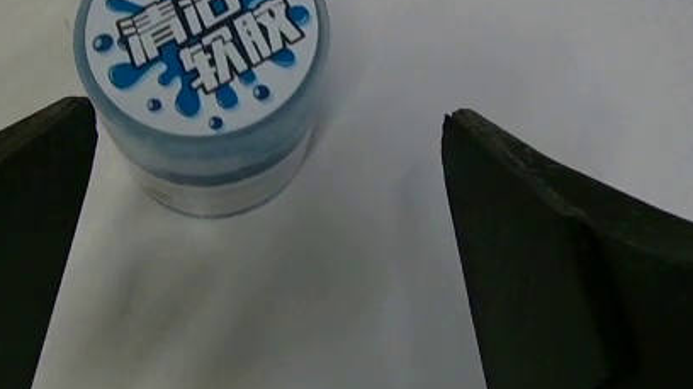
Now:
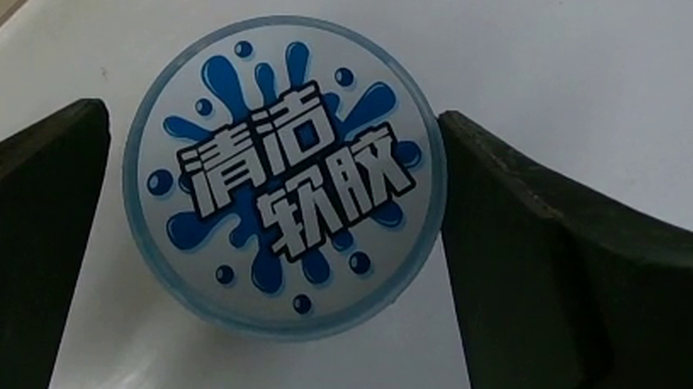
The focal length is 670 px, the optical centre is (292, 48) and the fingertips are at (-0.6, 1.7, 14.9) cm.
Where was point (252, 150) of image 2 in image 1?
[175, 18]
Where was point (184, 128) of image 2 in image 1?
[121, 4]
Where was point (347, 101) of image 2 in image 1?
out of view
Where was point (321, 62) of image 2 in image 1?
out of view
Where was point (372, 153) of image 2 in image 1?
[270, 16]
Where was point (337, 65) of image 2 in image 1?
out of view
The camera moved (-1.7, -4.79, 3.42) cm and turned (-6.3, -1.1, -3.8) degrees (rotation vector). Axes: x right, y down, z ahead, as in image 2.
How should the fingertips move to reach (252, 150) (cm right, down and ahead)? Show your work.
Same point in image 1: (175, 18)
Lens distortion: small
Corrected for the turn = (175, 18) rotated by (6.3, 1.1, 3.8) degrees = (192, -64)
Disparity in y = -64 − 150 = -214 px
Pixels from centre = -64 − 48 = -112 px
Depth = (focal length × move down − pixels from centre × move ahead) / disparity = (670 × (-4.79) − (-112) × 3.42) / (-214) = (-3209.3 − (-383.04)) / (-214) = -2826.26 / (-214) = 13.2 cm
Right of the camera = (x − centre x) × depth / focal length = (252 − 292) × 13.2 / 670 = -0.8 cm
Down from the camera = (y − centre y) × depth / focal length = (150 − 48) × 13.2 / 670 = 2.0 cm
Offset = (right, down, depth) − fingertips = (-0.8, 2.0, 13.2) − (-0.6, 1.7, 14.9) = (-0.2, 0.3, -1.7) cm
Between the fingers? maybe
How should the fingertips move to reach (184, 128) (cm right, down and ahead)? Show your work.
Same point in image 1: (121, 4)
Lens distortion: small
Corrected for the turn = (121, 4) rotated by (6.3, 1.1, 3.8) degrees = (138, -81)
Disparity in y = -81 − 128 = -209 px
Pixels from centre = -81 − 48 = -129 px
Depth = (focal length × move down − pixels from centre × move ahead) / disparity = (670 × (-4.79) − (-129) × 3.42) / (-209) = (-3209.3 − (-441.18)) / (-209) = -2768.12 / (-209) = 13.2 cm
Right of the camera = (x − centre x) × depth / focal length = (184 − 292) × 13.2 / 670 = -2.1 cm
Down from the camera = (y − centre y) × depth / focal length = (128 − 48) × 13.2 / 670 = 1.6 cm
Offset = (right, down, depth) − fingertips = (-2.1, 1.6, 13.2) − (-0.6, 1.7, 14.9) = (-1.5, -0.1, -1.7) cm
Between the fingers? maybe
